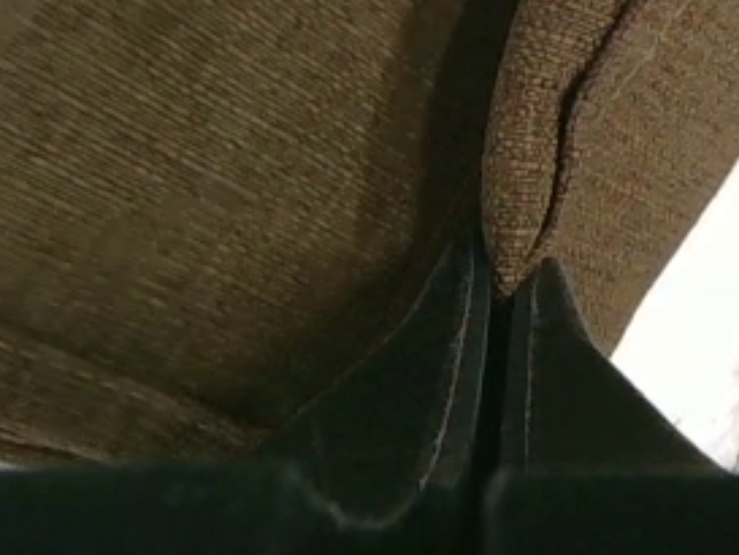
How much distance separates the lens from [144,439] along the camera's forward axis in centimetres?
14.0

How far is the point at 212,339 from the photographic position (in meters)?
0.14

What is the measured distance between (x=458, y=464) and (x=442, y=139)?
6.9cm

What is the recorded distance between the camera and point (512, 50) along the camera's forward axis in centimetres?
13.0

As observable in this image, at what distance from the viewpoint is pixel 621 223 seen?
14.6cm

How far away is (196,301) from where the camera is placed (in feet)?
0.46

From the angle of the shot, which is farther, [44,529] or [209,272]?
[209,272]

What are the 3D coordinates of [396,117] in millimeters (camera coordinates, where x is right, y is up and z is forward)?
(4, 21, 140)

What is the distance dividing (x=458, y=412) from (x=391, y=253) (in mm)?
56

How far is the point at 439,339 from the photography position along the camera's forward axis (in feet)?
0.36

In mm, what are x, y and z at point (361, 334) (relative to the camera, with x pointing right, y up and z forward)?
(-1, -7, 148)

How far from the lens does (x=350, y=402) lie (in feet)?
0.31

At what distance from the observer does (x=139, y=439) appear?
0.460 feet

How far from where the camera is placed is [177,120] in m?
0.13

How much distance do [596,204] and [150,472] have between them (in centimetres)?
11.2

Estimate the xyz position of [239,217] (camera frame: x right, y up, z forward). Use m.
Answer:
(-0.016, 0.008, 0.137)

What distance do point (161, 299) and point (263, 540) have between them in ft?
0.32

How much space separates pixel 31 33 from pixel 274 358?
0.163 ft

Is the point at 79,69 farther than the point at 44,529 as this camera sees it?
Yes

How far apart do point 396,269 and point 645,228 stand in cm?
3.7
